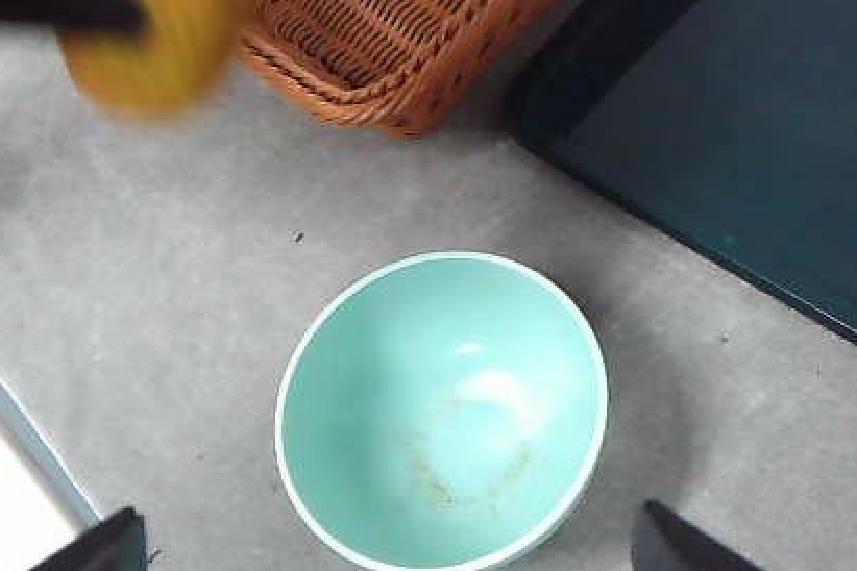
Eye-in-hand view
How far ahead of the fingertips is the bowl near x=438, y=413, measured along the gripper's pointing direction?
The forward offset of the bowl near x=438, y=413 from the gripper's fingertips along the approach axis is 0.235 metres.
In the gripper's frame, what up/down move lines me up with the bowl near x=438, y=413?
The up/down offset of the bowl near x=438, y=413 from the tool axis, in gripper coordinates, is 0.104 metres down.
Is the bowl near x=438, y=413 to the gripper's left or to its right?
To bring the tool in line with the bowl near x=438, y=413, nudge it right.
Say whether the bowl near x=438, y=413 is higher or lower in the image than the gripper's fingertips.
The bowl near x=438, y=413 is higher in the image.
